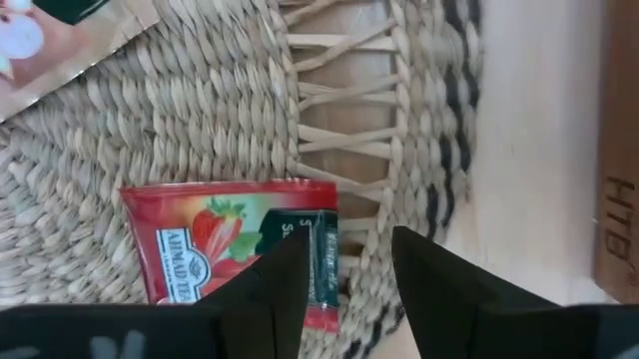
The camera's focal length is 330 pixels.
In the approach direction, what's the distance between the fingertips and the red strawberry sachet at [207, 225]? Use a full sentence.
For the fingertips to be even with the red strawberry sachet at [207, 225], the arm must advance 0.6 centimetres.
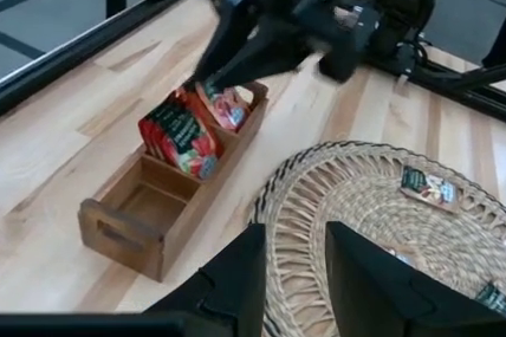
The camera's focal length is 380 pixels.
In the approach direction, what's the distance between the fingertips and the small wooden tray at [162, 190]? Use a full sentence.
For the fingertips to be even with the small wooden tray at [162, 190], the arm must advance 24.9 centimetres.
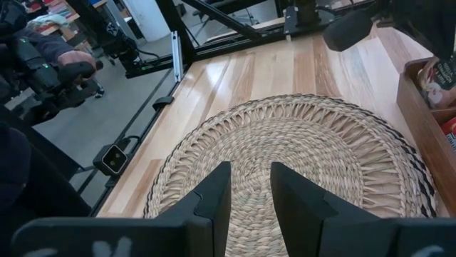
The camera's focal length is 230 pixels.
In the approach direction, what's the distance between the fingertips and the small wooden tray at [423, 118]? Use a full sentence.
For the fingertips to be even with the small wooden tray at [423, 118], the arm must advance 15.4 centimetres.
